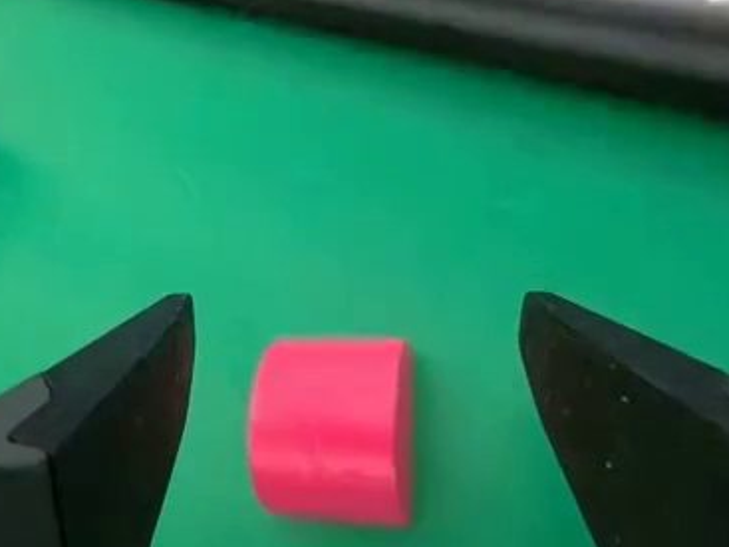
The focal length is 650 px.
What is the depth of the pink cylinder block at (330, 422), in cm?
13.1
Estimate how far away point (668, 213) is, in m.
0.148
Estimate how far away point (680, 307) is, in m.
0.137
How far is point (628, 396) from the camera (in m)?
0.077
